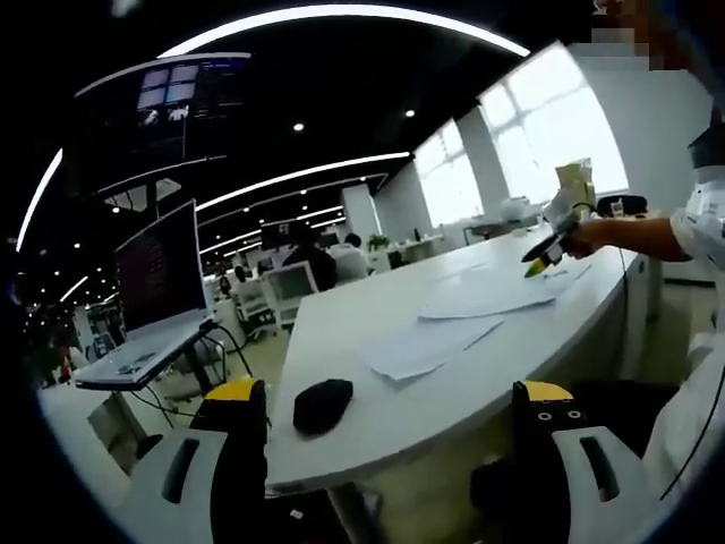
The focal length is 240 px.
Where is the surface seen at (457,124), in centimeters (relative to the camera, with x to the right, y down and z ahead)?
(117.6, -241.0, 321.2)

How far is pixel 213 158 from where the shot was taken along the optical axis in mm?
448

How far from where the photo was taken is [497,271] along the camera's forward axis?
704mm

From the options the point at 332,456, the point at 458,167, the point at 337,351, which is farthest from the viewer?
the point at 458,167

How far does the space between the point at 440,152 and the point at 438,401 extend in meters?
4.582

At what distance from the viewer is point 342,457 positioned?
0.594ft

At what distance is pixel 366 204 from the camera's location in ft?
18.123

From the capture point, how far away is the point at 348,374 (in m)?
0.352

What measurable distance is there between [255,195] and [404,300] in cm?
525.1

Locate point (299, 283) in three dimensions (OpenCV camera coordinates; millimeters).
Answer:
(-736, 97, 1978)

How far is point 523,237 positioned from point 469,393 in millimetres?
1289

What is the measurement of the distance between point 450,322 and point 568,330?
9.03 inches

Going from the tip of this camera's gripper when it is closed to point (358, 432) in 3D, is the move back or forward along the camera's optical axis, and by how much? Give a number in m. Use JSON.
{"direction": "forward", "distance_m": 0.092}

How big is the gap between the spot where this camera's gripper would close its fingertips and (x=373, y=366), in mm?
254

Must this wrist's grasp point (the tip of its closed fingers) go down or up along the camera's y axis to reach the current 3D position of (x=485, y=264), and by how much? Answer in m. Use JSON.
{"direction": "up", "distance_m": 0.081}

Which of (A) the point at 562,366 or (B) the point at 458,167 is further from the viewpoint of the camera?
(B) the point at 458,167

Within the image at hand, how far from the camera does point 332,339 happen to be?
526 mm

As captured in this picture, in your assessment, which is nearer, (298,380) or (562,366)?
(562,366)

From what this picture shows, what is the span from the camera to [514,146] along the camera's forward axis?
2480 mm

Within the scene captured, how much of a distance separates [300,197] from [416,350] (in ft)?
19.188

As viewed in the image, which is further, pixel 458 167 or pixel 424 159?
pixel 424 159

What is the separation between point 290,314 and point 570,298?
83.19 inches

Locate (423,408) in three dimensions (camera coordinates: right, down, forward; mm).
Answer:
(43, 151, 233)

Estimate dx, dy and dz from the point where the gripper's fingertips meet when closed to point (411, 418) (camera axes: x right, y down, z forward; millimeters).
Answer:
(32, 107, 97)

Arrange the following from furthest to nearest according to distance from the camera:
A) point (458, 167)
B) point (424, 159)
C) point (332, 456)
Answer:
point (424, 159) → point (458, 167) → point (332, 456)

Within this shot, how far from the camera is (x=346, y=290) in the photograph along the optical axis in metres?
1.135

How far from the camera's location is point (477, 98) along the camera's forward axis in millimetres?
2592
